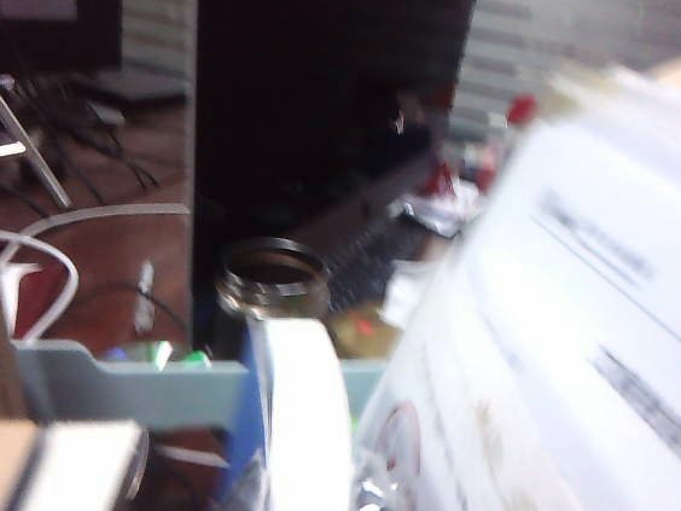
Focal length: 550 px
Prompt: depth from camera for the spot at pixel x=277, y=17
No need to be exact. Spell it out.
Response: fifteen inches

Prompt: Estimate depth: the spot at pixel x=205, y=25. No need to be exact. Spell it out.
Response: twelve inches

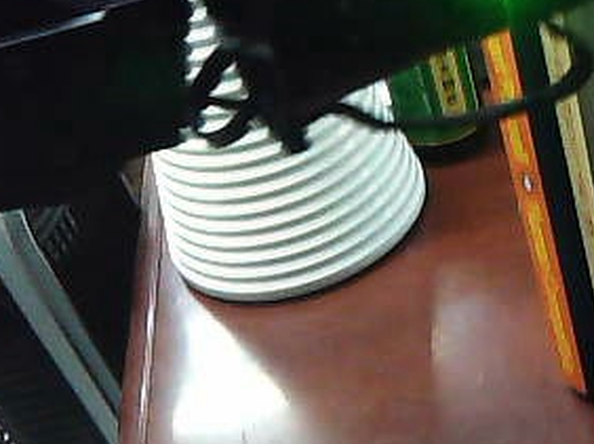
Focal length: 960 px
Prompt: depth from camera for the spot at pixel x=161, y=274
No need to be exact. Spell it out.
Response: twenty-five inches

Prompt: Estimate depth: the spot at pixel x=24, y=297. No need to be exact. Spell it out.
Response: twenty-three inches

